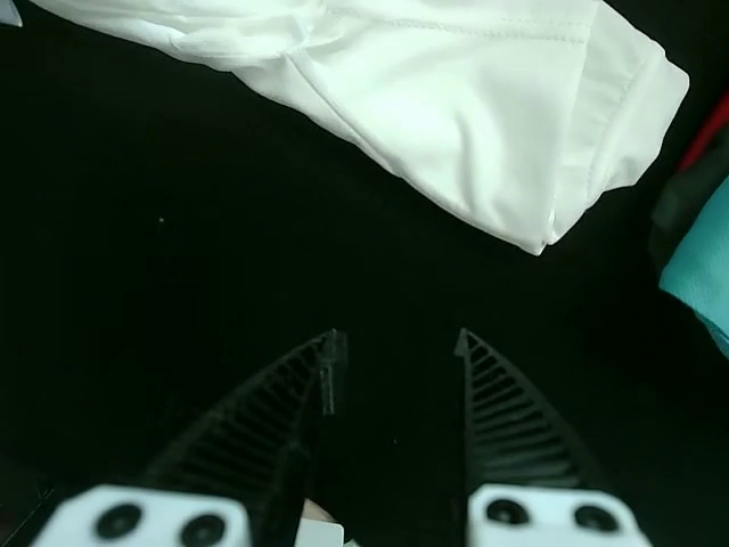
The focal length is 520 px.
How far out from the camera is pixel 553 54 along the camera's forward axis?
0.24 meters

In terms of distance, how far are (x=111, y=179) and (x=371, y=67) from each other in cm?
13.7

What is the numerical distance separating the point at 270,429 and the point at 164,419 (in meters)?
0.21

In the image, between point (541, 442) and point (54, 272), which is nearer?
point (541, 442)

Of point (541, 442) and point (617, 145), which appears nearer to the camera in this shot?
point (541, 442)

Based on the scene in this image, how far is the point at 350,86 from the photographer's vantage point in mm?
238

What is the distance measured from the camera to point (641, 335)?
27.2 cm

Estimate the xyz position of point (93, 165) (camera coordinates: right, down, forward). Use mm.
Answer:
(-128, -48, 252)

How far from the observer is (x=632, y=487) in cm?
29.0

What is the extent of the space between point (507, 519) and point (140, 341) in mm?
238

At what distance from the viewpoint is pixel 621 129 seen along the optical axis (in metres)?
0.24

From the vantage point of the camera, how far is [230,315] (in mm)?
268

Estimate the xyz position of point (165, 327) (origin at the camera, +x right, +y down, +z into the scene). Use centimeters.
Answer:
(-10.1, 3.3, 27.0)

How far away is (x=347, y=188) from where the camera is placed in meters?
0.26

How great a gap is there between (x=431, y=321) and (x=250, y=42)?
160mm

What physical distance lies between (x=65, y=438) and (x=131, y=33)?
0.21 metres

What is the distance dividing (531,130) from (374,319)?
120 mm

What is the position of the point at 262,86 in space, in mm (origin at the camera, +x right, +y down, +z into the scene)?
(-44, -82, 239)

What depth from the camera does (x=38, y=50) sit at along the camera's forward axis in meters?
0.24

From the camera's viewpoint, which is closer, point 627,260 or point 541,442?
point 541,442

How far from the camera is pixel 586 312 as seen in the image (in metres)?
0.27
